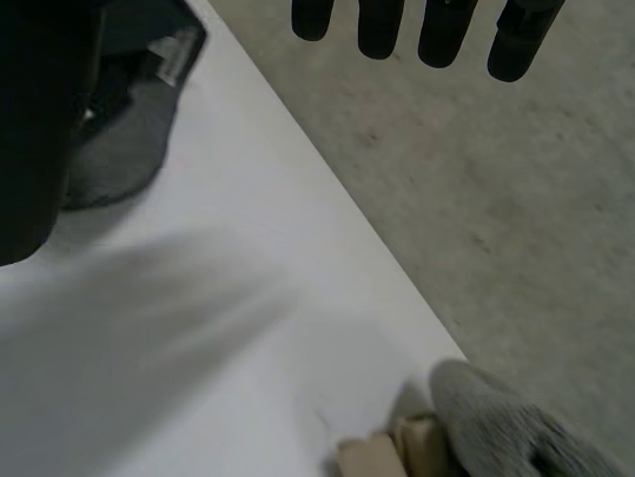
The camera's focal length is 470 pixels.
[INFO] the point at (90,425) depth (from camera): 7.5 in.
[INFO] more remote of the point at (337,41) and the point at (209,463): The point at (337,41).
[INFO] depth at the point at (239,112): 20.6 in.
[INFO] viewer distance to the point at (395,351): 18.7 in.
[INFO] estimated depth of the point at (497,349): 25.8 in.
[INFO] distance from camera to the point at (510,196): 24.2 in.
